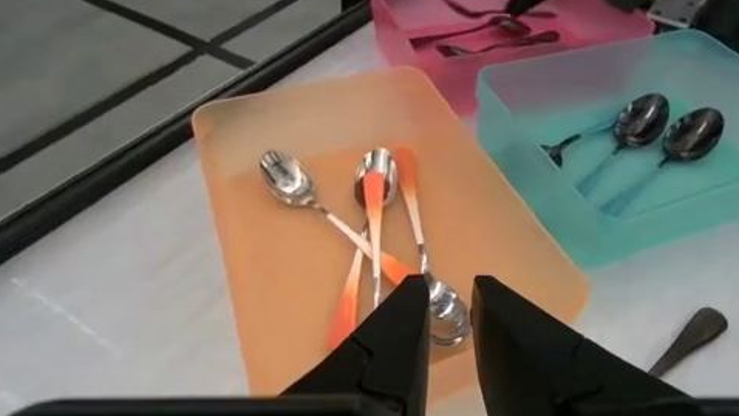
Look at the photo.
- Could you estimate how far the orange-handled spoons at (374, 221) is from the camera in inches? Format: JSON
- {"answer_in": 14.6}
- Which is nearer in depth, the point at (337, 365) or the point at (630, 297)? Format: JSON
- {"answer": "point at (337, 365)"}
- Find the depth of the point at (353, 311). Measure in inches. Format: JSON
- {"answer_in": 12.8}
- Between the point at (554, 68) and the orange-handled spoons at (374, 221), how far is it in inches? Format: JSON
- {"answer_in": 8.6}
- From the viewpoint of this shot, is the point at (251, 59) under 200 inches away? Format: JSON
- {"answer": true}
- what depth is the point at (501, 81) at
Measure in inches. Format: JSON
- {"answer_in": 16.8}
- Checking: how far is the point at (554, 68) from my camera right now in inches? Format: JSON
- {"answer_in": 17.2}
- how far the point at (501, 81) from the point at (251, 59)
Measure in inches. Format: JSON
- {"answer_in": 70.3}
